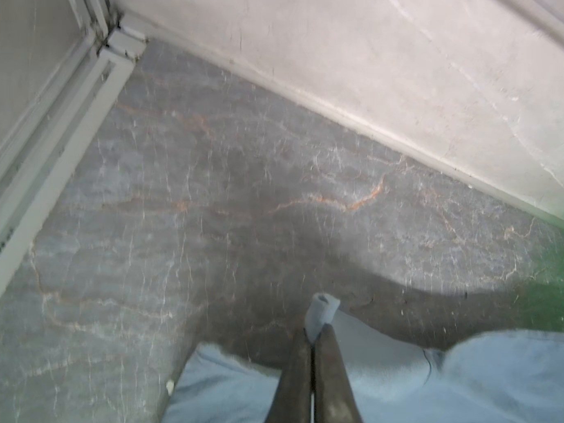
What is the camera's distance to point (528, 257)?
437 millimetres

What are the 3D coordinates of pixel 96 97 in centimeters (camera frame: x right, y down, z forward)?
(-19.5, -11.5, 31.1)

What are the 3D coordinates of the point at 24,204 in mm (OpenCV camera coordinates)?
(-230, -7, 278)

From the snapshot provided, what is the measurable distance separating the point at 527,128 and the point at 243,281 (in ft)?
1.363

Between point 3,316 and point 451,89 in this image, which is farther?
point 451,89

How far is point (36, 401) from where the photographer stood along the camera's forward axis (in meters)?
0.250

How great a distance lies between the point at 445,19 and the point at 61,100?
1.362 feet

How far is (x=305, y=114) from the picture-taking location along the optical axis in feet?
1.215

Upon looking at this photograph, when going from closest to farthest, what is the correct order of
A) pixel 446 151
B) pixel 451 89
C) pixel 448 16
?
pixel 448 16
pixel 451 89
pixel 446 151

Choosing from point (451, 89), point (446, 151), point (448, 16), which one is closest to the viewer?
point (448, 16)

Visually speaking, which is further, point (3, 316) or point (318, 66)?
point (318, 66)

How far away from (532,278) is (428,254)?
0.228 metres

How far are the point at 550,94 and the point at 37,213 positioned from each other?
54.8 centimetres

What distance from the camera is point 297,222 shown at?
335 mm

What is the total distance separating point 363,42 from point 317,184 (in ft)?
0.544

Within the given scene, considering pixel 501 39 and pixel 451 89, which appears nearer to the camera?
pixel 501 39

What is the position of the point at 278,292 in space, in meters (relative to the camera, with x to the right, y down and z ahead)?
(-0.001, 0.082, 0.313)

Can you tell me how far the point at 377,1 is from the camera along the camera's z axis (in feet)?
0.822

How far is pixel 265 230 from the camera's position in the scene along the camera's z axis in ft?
1.060

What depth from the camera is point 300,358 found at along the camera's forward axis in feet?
0.259

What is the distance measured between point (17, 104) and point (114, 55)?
10.4cm

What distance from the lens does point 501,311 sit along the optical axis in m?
0.395

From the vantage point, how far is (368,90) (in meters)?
0.354
